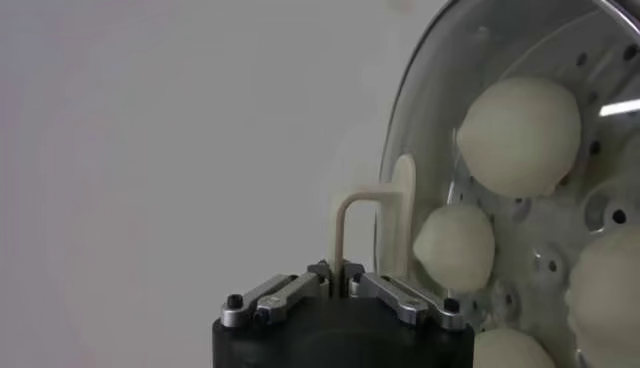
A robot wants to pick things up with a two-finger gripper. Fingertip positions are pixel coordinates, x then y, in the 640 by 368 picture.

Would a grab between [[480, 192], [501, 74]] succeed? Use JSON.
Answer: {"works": false, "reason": "slips"}

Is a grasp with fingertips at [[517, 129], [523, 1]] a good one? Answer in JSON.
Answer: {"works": false, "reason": "finger_hits_object"}

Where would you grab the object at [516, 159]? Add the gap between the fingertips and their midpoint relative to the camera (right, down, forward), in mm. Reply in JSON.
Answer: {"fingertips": [[503, 205], [534, 69]], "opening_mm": 89, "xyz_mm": [128, -29, 212]}

